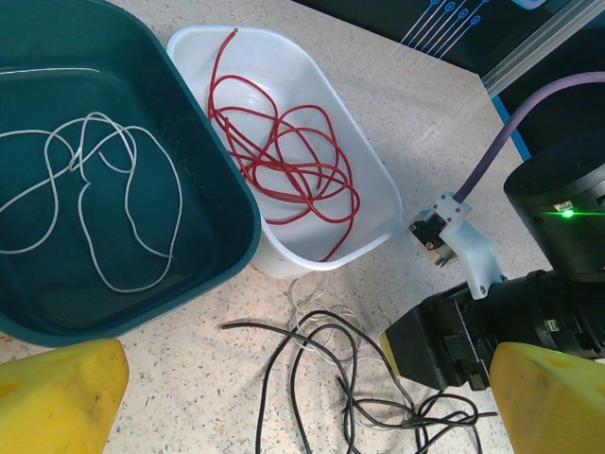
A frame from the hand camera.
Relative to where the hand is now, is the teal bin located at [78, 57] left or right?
left
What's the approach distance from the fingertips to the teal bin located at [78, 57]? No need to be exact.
approximately 26 cm
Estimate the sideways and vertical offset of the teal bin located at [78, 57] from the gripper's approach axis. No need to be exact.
left: 19 cm / up: 6 cm
